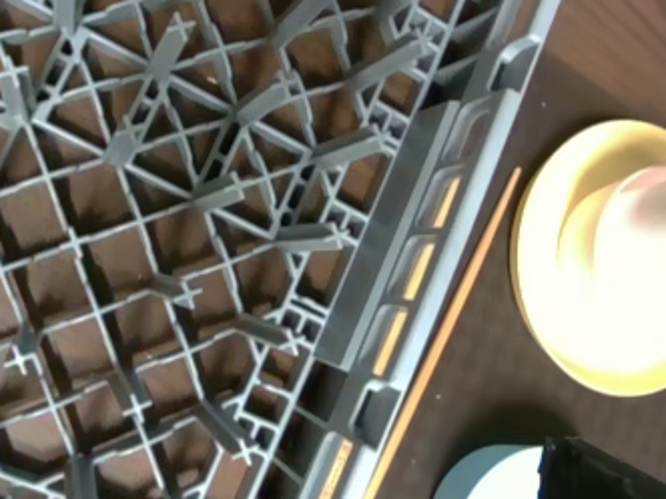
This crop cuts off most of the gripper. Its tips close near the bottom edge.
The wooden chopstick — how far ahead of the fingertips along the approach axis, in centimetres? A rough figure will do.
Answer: ~33 cm
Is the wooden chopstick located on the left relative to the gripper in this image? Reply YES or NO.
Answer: NO
